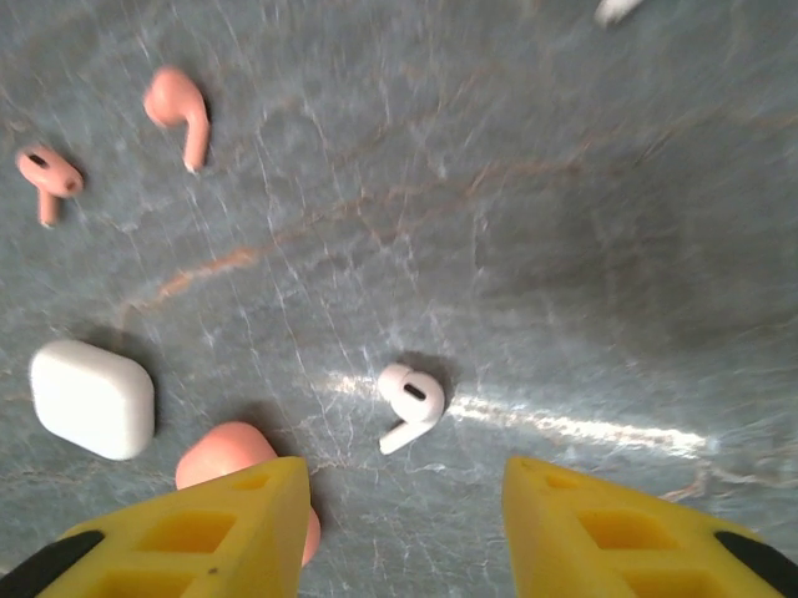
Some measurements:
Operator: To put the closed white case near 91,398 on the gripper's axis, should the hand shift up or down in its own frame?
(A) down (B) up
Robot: (A) down
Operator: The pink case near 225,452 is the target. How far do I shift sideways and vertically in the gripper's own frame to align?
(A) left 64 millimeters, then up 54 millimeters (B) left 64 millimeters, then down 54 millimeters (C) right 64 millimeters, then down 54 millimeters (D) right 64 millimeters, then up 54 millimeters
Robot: (B) left 64 millimeters, then down 54 millimeters
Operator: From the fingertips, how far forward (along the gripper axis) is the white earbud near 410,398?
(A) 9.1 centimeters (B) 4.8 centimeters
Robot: (B) 4.8 centimeters
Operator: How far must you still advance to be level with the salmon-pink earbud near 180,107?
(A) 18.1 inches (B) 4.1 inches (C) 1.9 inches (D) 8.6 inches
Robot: (B) 4.1 inches
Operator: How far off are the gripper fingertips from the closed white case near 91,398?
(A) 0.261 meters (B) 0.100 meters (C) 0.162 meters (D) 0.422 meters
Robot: (C) 0.162 meters
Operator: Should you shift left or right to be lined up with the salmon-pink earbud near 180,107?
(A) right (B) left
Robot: (B) left
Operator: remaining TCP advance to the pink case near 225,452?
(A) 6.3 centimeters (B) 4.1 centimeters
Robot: (A) 6.3 centimeters
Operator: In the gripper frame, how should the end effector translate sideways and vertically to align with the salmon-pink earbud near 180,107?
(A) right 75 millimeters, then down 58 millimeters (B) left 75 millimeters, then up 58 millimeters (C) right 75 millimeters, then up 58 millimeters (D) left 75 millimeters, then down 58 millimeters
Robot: (B) left 75 millimeters, then up 58 millimeters
